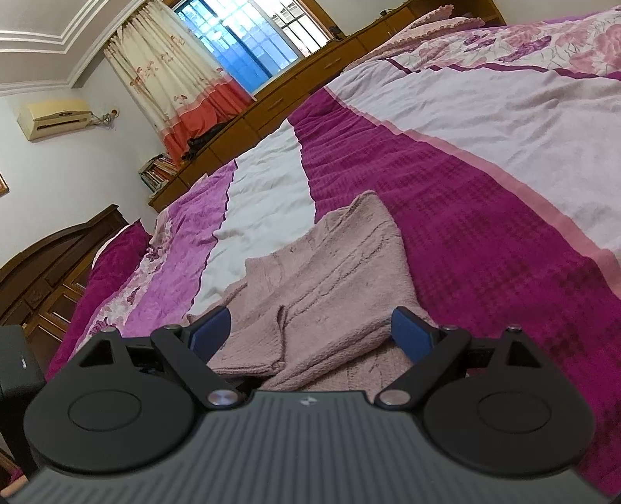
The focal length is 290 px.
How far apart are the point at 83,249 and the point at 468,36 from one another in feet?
7.133

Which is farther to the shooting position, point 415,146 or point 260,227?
point 260,227

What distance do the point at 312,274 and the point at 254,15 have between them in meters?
3.093

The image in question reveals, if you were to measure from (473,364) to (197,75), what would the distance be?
280.6 centimetres

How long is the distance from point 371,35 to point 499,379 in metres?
2.565

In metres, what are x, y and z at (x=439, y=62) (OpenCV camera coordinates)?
(0.310, -0.452, 0.538)

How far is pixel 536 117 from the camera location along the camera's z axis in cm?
20.0

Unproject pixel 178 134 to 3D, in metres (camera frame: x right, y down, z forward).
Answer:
(-1.196, -1.060, 2.289)

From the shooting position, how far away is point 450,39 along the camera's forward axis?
2.029ft

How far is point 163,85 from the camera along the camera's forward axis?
6.898ft

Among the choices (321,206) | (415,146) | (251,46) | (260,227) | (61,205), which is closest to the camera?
(415,146)

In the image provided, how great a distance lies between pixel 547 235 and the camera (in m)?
0.135

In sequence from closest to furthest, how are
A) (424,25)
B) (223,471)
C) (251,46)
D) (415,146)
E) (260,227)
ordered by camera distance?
(223,471), (415,146), (260,227), (424,25), (251,46)

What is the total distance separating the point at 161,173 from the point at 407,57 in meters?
2.499

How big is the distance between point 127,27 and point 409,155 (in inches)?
127.60

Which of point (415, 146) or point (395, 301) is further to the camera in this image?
point (415, 146)

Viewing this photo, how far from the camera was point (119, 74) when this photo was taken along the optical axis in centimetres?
201.1

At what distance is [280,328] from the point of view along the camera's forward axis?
0.243 metres

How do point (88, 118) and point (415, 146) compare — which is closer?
point (415, 146)

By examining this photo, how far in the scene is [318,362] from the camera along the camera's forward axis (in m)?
0.181

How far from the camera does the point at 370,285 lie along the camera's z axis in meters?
0.213

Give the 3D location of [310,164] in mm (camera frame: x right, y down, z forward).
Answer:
(-1, -187, 600)

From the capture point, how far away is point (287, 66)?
8.178ft
